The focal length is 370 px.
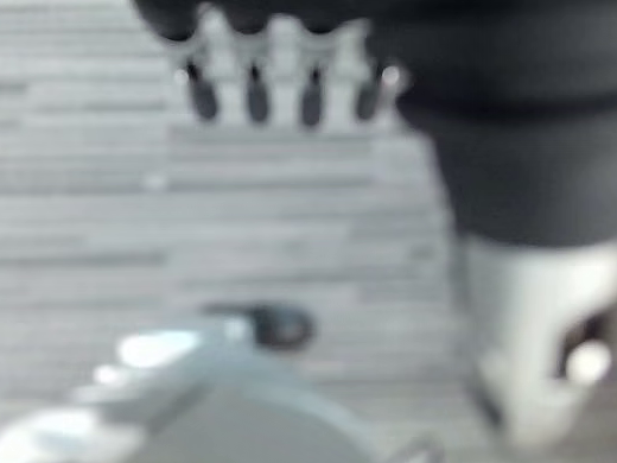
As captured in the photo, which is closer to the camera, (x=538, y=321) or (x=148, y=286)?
(x=538, y=321)

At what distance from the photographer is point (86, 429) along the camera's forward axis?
0.102 m

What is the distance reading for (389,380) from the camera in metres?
0.566

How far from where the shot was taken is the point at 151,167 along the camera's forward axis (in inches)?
22.97

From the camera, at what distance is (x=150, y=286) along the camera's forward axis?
56.5 cm

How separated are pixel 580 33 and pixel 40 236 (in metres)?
0.656

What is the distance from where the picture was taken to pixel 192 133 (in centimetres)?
59.4

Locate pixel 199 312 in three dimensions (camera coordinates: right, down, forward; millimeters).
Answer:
(-169, 127, 568)

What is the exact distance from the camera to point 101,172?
57.4cm

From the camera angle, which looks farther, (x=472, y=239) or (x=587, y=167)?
(x=472, y=239)

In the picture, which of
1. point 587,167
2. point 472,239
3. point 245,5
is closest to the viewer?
point 245,5

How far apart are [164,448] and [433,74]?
0.134 metres

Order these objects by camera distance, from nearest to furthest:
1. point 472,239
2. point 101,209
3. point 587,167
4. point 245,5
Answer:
point 245,5
point 587,167
point 472,239
point 101,209

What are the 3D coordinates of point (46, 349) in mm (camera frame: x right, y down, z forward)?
(-407, 184, 562)

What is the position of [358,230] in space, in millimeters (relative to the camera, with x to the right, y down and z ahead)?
(79, 0, 582)

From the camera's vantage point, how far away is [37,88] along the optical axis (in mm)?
589

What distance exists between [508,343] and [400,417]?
455mm

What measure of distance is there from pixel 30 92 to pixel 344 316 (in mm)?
607

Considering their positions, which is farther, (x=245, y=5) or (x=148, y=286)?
(x=148, y=286)

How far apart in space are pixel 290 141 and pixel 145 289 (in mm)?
323

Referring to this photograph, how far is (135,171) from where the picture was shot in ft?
1.906

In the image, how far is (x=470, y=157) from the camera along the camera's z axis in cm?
12.3

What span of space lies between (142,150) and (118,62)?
148 millimetres
